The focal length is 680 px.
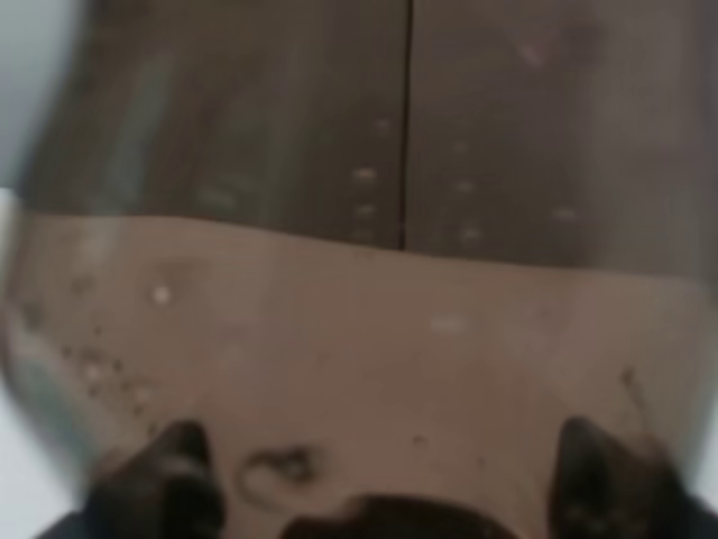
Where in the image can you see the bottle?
(370,224)

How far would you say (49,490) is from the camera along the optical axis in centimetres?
24.6
